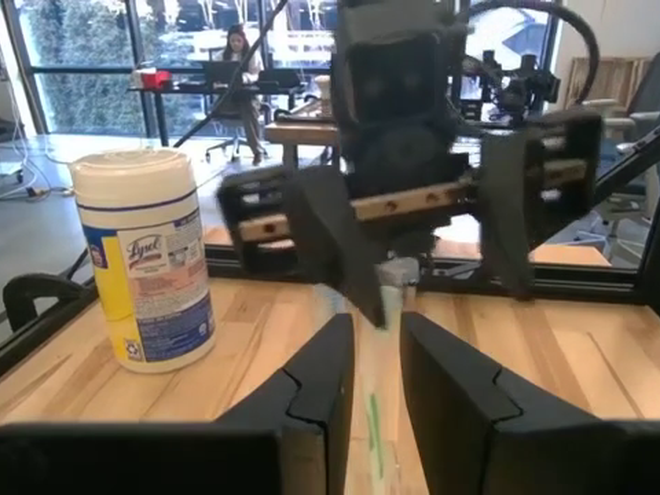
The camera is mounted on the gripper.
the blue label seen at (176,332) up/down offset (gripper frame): Down by 17.4 centimeters
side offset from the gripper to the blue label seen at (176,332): Left by 17.6 centimeters
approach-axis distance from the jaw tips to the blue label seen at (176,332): 29.7 centimeters
